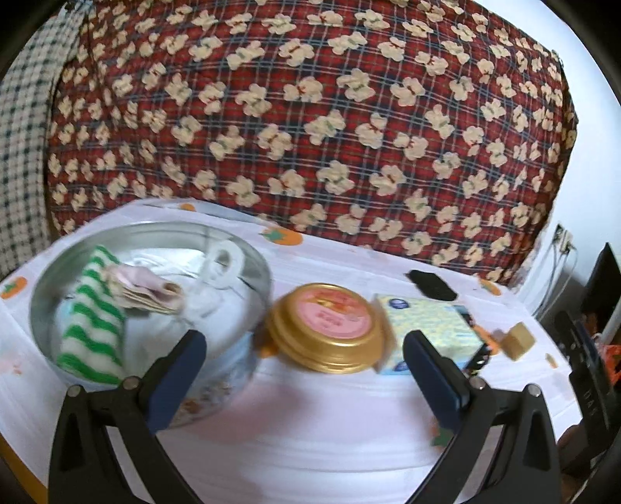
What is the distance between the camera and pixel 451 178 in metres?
0.444

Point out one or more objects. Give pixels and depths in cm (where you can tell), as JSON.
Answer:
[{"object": "round tin", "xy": [51, 279]}, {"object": "gold lid", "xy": [330, 330], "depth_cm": 20.6}, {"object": "green-striped cloth", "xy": [93, 310]}, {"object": "white persimmon-print tablecloth", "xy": [311, 438], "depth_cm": 15.5}]

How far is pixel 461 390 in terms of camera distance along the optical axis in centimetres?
6.0

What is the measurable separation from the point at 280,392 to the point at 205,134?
1.647 ft

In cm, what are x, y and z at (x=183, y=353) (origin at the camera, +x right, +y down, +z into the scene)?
(-4.9, 3.6, 8.3)

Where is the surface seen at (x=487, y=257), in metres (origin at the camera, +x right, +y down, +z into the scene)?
(0.550, -0.025, 0.553)

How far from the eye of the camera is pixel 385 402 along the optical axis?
0.646 feet

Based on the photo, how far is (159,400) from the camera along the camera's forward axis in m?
0.061

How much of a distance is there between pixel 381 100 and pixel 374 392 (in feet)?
1.637

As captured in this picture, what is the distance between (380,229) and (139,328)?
50.8cm

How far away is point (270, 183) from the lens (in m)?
0.483

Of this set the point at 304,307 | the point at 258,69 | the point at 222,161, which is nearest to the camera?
the point at 304,307

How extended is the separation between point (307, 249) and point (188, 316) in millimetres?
322

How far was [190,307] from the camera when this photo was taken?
0.663 ft

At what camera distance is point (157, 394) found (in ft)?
0.201

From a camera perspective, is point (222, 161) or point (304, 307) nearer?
point (304, 307)

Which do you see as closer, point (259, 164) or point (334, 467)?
point (334, 467)

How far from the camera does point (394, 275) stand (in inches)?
18.51
